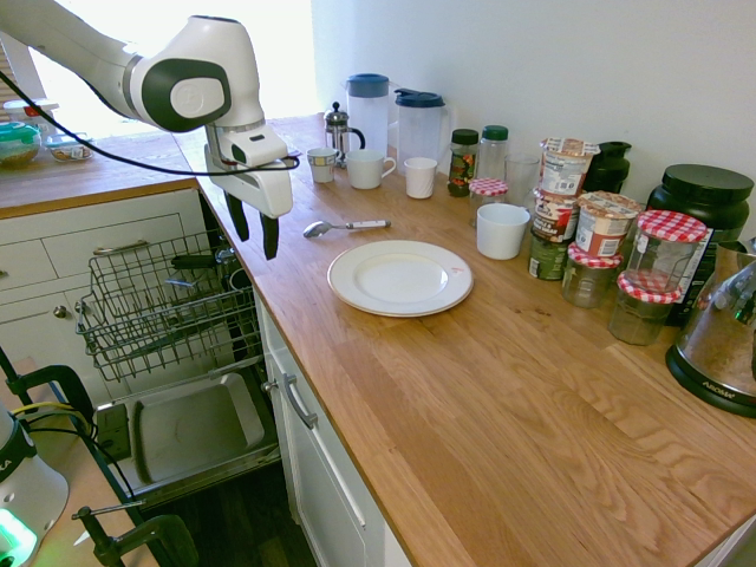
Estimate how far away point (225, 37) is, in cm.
57.5
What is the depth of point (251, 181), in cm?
67.7
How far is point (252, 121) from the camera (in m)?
0.642
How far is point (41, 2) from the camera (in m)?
0.504
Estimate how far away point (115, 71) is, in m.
0.570
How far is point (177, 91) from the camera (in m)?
0.541
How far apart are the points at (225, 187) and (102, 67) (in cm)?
22.7
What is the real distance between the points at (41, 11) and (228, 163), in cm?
26.0
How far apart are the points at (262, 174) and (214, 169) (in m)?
0.161
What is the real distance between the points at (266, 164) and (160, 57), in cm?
17.4
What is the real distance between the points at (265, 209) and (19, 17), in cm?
33.4
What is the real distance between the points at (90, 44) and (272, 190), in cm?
27.5
